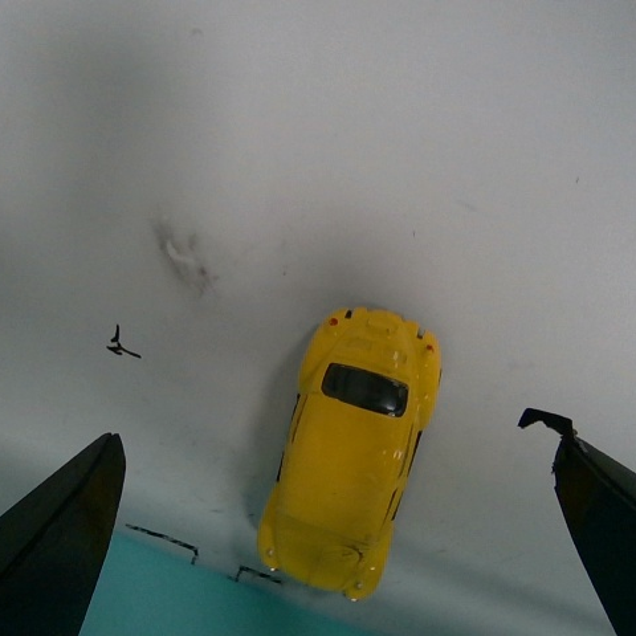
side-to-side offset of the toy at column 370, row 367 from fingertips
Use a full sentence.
I need to move sideways to line up with the toy at column 370, row 367, and the move is 2.0 centimeters to the right.
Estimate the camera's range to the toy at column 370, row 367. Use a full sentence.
Seen from the camera, the toy at column 370, row 367 lies at a depth of 16.8 centimeters.
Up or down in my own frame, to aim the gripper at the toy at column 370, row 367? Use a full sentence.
To aim directly at the toy at column 370, row 367, the end effector must shift, in its own frame, down.
